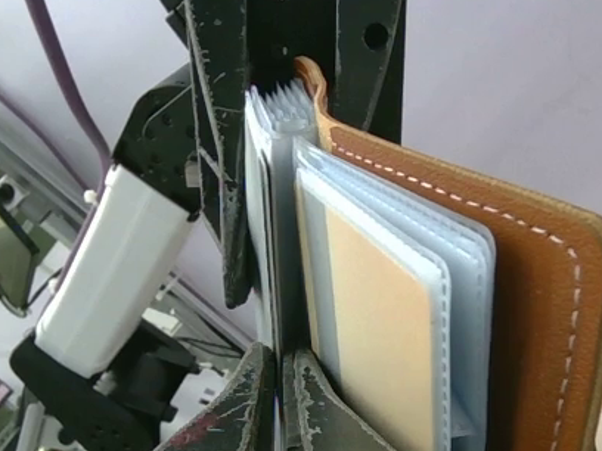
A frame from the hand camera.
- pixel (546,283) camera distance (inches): 3.1
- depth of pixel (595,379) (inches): 3.0
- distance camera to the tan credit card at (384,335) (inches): 3.9
